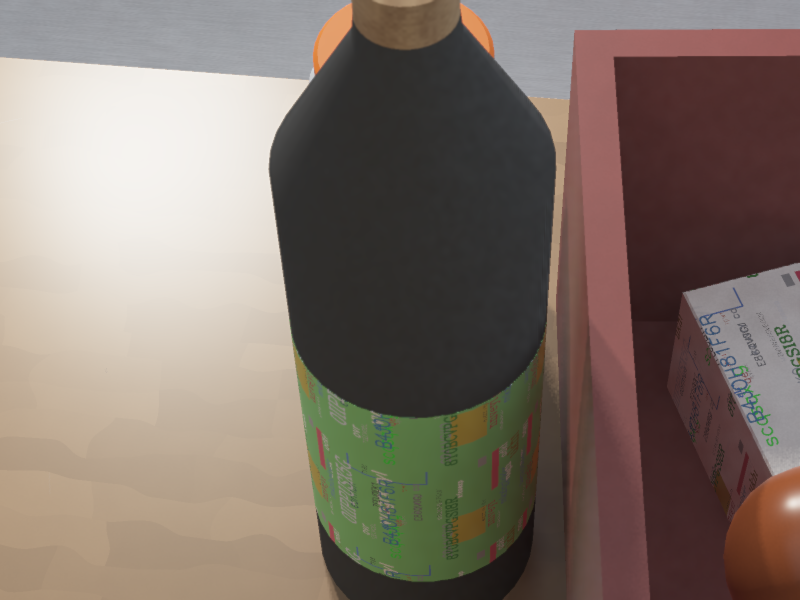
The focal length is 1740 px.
> How far is the surface at <753, 107> away from the surface at <262, 210>, in cm?
Approximately 25.8 centimetres.
> How much distance separates the camera from the surface at <679, 220>, in cm?
Approximately 71.7 centimetres.
> Can you tell how far the surface at <753, 107> is from the camera, in cm?
Approximately 66.1 centimetres.
